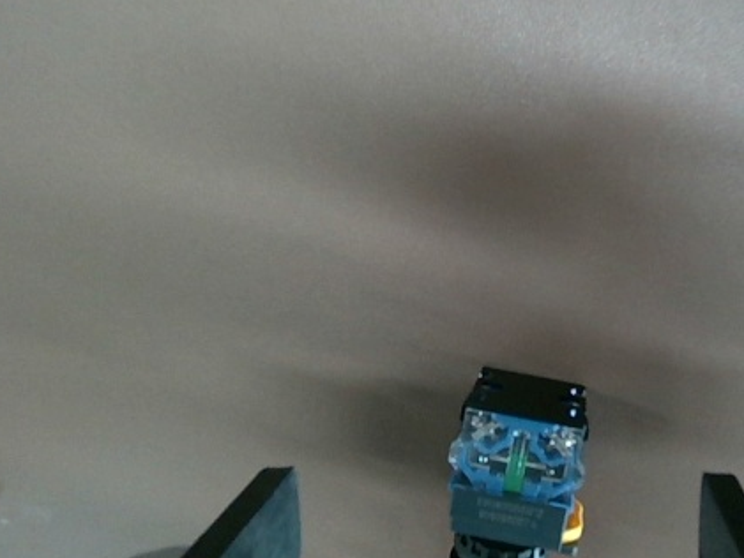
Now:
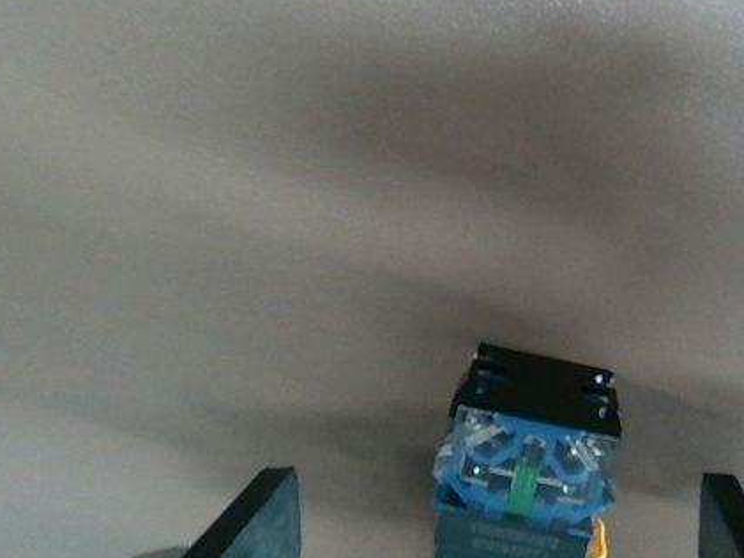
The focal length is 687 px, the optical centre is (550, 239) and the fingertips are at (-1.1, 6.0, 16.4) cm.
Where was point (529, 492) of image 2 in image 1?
[520, 473]
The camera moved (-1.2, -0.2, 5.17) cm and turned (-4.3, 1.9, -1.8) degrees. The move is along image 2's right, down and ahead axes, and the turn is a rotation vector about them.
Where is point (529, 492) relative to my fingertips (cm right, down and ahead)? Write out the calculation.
Match in image 1: (520, 473)
Lens distortion: small
Without the rotation = (520, 473) rotated by (4.3, -1.9, 1.8) degrees = (492, 416)
Parallax in y = 416 - 492 = -76 px
Pixels from centre = 416 - 239 = 177 px
Depth = (focal length * move down - pixels from centre * move ahead) / parallax = (687 * (-0.2) - 177 * 5.17) / (-76) = (-137.4 - 915.09) / (-76) = -1052.49 / (-76) = 13.8 cm
Right of the camera = (x - centre x) * depth / focal length = (529 - 550) * 13.8 / 687 = -0.4 cm
Down from the camera = (y - centre y) * depth / focal length = (492 - 239) * 13.8 / 687 = 5.1 cm
From the fingertips = (right, down, depth) - fingertips = (-0.4, 5.1, 13.8) - (-1.1, 6.0, 16.4) = (0.7, -0.9, -2.6) cm
Between the fingers? maybe
